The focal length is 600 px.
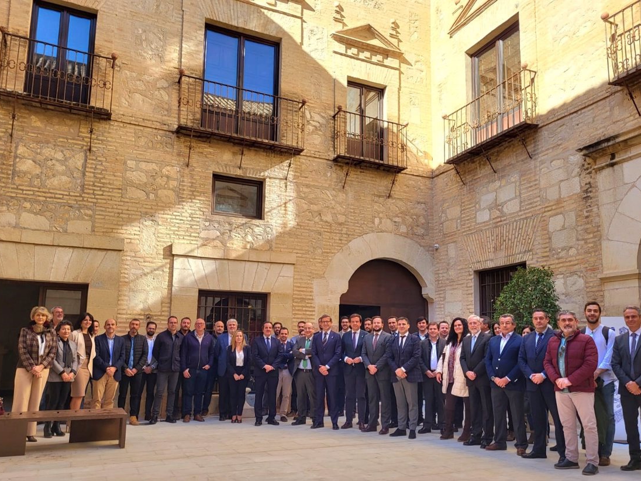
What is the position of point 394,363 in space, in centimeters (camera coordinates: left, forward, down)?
(-98, 795, 162)

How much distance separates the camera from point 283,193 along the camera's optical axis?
11.5 meters

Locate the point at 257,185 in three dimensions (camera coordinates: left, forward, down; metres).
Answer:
(1.22, 11.57, -1.06)

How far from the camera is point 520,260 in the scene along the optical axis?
10177 millimetres

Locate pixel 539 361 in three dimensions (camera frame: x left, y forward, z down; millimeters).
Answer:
(-2292, 6291, 1264)

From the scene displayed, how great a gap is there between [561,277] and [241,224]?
557cm

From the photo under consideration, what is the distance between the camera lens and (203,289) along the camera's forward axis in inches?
419

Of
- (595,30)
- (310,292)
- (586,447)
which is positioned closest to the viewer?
(586,447)

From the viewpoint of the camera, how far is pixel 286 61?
1193 cm

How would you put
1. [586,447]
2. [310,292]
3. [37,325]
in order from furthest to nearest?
[310,292] → [37,325] → [586,447]

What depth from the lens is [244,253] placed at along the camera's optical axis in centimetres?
1096

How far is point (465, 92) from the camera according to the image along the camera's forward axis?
39.7 feet

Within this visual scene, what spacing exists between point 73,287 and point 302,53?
245 inches

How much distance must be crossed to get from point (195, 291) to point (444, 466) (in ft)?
19.5

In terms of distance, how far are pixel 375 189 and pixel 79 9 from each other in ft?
21.0

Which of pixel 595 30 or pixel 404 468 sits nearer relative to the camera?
pixel 404 468

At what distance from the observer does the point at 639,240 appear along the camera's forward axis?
26.5 ft

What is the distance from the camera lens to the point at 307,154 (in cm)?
1182

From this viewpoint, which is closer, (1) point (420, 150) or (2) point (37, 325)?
(2) point (37, 325)

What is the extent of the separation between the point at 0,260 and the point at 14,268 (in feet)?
0.78

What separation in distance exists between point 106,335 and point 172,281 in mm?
1887

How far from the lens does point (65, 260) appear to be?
9.70 metres

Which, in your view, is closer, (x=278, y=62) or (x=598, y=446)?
(x=598, y=446)
